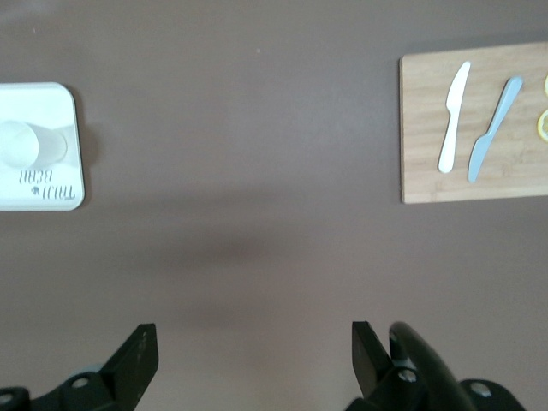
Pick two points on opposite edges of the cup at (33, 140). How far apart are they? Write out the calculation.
Actual span: about 6.6 cm
Edges: (33, 124), (33, 167)
Span in the image = 167 - 124 = 43 px
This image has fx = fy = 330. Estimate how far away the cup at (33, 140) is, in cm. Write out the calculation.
Distance = focal length * actual span / span in the image = 330 * 6.6 / 43 = 50.7 cm
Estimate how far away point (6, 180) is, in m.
0.603
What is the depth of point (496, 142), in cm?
53.6
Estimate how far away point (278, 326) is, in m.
0.624
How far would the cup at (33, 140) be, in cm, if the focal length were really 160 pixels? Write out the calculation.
Distance = focal length * actual span / span in the image = 160 * 6.6 / 43 = 24.6 cm
